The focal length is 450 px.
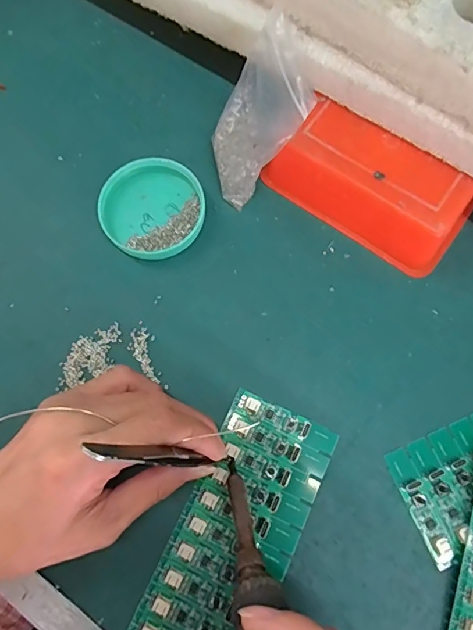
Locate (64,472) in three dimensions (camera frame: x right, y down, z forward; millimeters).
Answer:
(-71, 65, 186)

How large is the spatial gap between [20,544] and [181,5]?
31.8 cm

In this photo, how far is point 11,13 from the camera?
0.35 meters

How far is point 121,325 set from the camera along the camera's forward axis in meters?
0.28

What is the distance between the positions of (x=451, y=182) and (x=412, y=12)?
0.09m

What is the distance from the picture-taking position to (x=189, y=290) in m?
0.29

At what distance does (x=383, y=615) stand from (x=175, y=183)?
0.28 m

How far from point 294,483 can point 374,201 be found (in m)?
0.17

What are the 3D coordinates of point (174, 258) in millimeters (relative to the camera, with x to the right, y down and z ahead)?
(-40, -37, 292)

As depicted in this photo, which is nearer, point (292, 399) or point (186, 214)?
point (292, 399)

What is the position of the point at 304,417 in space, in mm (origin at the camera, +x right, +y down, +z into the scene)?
(40, 60, 263)

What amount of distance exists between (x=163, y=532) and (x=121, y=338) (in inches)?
4.47

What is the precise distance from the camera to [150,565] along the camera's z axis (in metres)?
0.24

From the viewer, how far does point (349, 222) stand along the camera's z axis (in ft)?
0.91

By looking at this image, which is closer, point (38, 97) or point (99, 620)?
point (99, 620)

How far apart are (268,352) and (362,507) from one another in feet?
0.33

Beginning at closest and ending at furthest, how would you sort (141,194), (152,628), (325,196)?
(152,628), (325,196), (141,194)

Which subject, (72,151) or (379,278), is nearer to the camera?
(379,278)

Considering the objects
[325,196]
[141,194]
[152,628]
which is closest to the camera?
[152,628]

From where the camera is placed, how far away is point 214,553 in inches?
9.62

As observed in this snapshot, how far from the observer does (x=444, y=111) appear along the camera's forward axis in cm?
23.3

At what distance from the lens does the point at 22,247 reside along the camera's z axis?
29.6 cm

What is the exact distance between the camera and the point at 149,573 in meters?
0.24
